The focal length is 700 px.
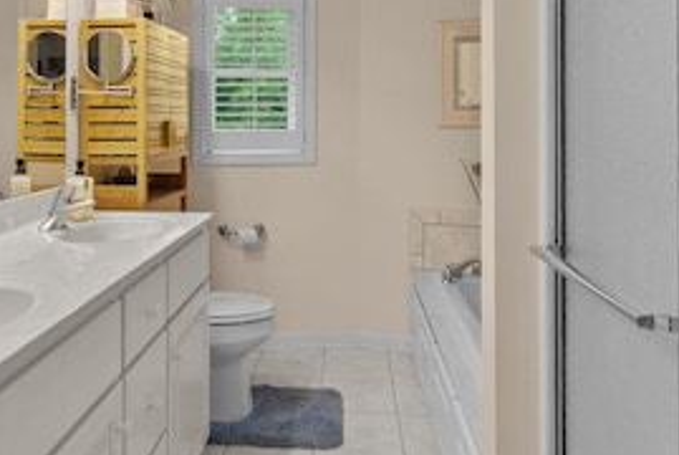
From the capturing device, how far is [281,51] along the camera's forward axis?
11.4 ft

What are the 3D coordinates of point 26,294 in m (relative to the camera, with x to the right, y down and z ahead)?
(-0.63, 0.13, 1.36)

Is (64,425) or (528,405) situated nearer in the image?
(64,425)

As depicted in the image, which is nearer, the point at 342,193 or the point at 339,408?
the point at 339,408

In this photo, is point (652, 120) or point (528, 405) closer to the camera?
point (652, 120)

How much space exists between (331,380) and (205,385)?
1.07 meters

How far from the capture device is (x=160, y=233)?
81.9 inches

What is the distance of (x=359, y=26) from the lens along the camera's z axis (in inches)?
137

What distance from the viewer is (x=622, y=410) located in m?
1.26

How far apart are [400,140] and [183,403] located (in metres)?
1.95

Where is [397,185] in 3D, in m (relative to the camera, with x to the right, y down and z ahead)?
(0.28, -0.23, 3.61)

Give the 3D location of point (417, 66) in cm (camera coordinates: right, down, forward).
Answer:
(38, -83, 351)

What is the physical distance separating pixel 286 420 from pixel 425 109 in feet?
5.37

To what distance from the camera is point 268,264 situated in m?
3.64

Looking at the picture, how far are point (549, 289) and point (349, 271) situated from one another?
2.18m

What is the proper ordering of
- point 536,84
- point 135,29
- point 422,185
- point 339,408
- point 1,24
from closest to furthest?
point 536,84
point 1,24
point 135,29
point 339,408
point 422,185

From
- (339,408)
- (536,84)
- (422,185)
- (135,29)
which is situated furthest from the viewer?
(422,185)

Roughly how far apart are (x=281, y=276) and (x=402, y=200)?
2.40 feet

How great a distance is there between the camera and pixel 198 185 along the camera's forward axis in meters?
3.52

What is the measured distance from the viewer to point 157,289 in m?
1.78

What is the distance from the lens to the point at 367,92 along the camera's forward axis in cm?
354

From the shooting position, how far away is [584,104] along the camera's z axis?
1358 millimetres

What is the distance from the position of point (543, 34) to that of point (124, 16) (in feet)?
5.44
